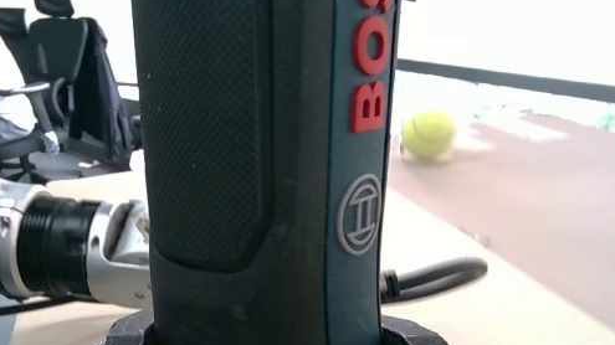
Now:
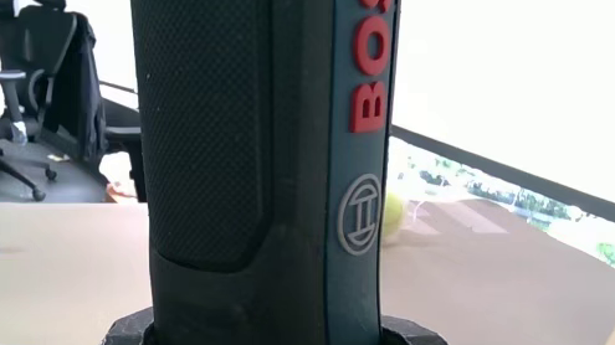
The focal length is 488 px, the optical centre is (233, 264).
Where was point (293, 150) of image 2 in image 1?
on the gripper
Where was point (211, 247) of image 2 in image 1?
on the gripper
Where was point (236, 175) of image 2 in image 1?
on the gripper
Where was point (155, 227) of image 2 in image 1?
on the gripper
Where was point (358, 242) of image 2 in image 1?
on the gripper
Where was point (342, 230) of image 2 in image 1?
on the gripper
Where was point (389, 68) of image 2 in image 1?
on the gripper
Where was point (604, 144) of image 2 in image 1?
out of view
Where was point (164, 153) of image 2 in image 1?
on the gripper
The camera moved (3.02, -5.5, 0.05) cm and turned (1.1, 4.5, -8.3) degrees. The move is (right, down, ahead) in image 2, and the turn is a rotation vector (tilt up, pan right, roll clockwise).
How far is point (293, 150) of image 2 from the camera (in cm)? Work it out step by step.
In image 1: it moves with the camera, so can't triangulate
Depth by eye: about 6.0 cm
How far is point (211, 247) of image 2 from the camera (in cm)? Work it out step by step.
In image 1: it moves with the camera, so can't triangulate
Depth by eye: about 6.6 cm
